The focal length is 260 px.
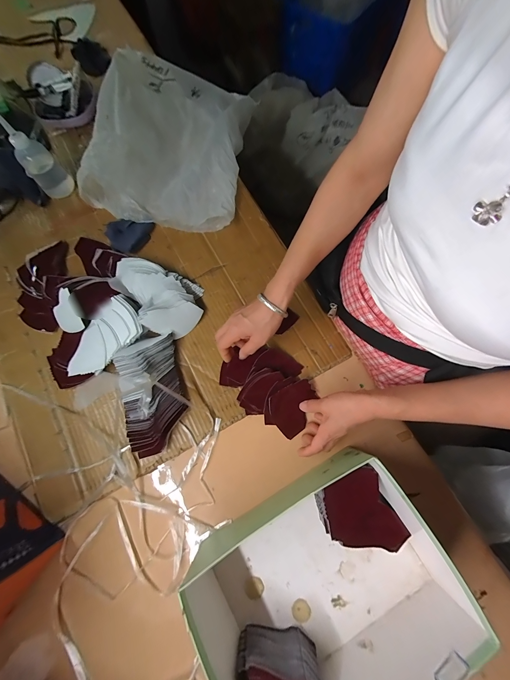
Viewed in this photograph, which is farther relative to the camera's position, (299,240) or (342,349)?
(342,349)

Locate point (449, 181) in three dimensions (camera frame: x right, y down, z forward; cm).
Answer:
(14.4, -11.7, 19.5)

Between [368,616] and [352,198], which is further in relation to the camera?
[368,616]

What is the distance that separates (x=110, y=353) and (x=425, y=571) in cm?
62.0

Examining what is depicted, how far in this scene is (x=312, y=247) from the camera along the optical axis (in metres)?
0.384

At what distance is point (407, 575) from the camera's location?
40.7cm

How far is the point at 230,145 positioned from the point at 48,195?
0.427m

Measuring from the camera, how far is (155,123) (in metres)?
0.592

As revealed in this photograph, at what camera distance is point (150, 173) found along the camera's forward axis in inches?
22.00

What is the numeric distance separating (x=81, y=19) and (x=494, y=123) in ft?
4.187

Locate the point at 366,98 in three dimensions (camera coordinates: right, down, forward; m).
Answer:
(0.694, -1.506, 1.645)

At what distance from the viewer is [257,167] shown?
130.2 centimetres

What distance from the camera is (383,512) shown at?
371 millimetres

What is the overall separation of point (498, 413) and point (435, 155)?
295mm

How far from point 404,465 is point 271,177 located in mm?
1333

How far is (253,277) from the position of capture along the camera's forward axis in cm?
54.1

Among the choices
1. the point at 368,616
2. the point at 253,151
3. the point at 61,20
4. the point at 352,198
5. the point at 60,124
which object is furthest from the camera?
the point at 253,151

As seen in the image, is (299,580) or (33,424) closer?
(299,580)

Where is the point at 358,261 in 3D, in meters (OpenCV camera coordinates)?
(0.151, -0.115, 0.385)

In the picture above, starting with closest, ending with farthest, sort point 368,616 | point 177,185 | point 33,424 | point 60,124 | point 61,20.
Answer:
point 368,616, point 33,424, point 177,185, point 60,124, point 61,20

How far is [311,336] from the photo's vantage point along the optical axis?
0.503 metres

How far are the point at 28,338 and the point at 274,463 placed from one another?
52.9 centimetres

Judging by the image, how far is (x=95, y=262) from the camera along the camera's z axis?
533 millimetres
